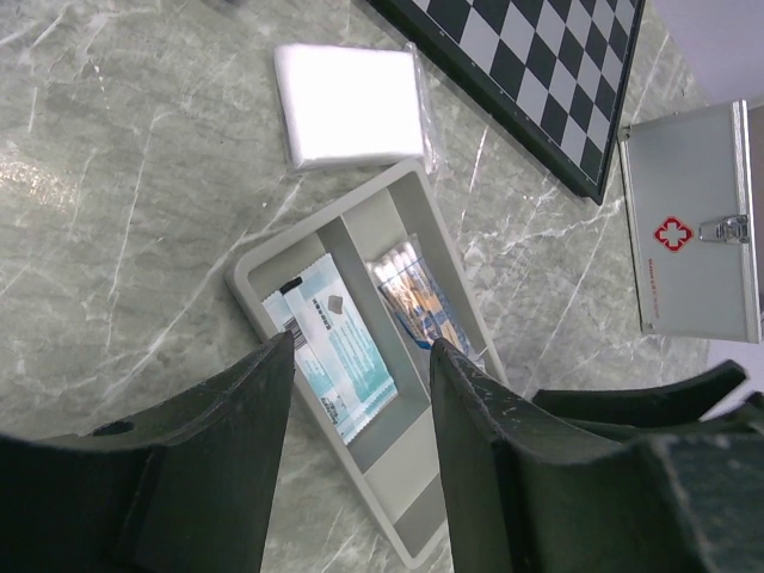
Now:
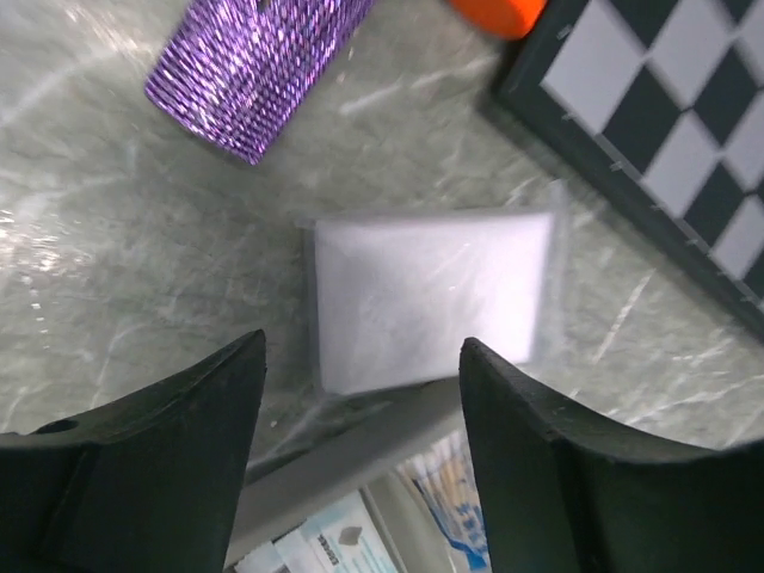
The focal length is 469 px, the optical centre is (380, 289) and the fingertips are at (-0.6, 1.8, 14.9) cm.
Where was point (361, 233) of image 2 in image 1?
[304, 49]
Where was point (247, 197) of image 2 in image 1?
[229, 35]
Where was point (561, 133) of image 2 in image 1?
[404, 8]
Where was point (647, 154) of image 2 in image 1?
[458, 29]
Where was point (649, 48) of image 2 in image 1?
out of view
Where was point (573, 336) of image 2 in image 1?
[450, 167]
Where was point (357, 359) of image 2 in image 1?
[316, 137]
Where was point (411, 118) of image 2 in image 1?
[317, 2]
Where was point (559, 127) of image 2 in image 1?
[402, 4]
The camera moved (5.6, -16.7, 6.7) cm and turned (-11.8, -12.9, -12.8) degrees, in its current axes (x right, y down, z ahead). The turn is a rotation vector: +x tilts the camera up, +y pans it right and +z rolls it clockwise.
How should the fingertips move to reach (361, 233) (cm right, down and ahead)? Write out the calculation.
Match in image 1: (304, 49)
Lens distortion: small
Corrected for the turn = (304, 49) rotated by (11.8, 12.9, 12.8) degrees = (482, -90)
Parallax in y = -90 - 233 = -323 px
Pixels from centre = -90 - 289 = -379 px
Depth = (focal length · move down - pixels from centre · move ahead) / parallax = (469 · (-16.7) - (-379) · 6.7) / (-323) = (-7832.3 - (-2539.3)) / (-323) = -5293 / (-323) = 16.4 cm
Right of the camera = (x - centre x) · depth / focal length = (361 - 380) · 16.4 / 469 = -0.7 cm
Down from the camera = (y - centre y) · depth / focal length = (233 - 289) · 16.4 / 469 = -2.0 cm
From the fingertips = (right, down, depth) - fingertips = (-0.7, -2.0, 16.4) - (-0.6, 1.8, 14.9) = (-0.1, -3.8, 1.5) cm
If I closed now, would that point be between the fingertips? no
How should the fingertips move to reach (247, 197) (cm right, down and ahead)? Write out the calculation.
Match in image 1: (229, 35)
Lens distortion: small
Corrected for the turn = (229, 35) rotated by (11.8, 12.9, 12.8) degrees = (402, -115)
Parallax in y = -115 - 197 = -312 px
Pixels from centre = -115 - 289 = -404 px
Depth = (focal length · move down - pixels from centre · move ahead) / parallax = (469 · (-16.7) - (-404) · 6.7) / (-312) = (-7832.3 - (-2706.8)) / (-312) = -5125.5 / (-312) = 16.4 cm
Right of the camera = (x - centre x) · depth / focal length = (247 - 380) · 16.4 / 469 = -4.7 cm
Down from the camera = (y - centre y) · depth / focal length = (197 - 289) · 16.4 / 469 = -3.2 cm
From the fingertips = (right, down, depth) - fingertips = (-4.7, -3.2, 16.4) - (-0.6, 1.8, 14.9) = (-4.1, -5.0, 1.5) cm
If I closed now, would that point be between the fingertips? no
